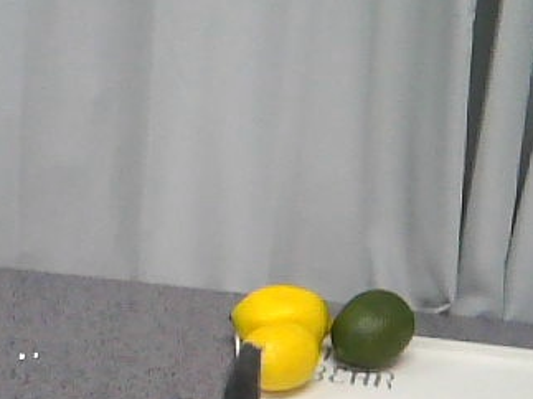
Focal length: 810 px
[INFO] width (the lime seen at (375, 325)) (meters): 0.078
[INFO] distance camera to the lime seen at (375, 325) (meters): 0.705
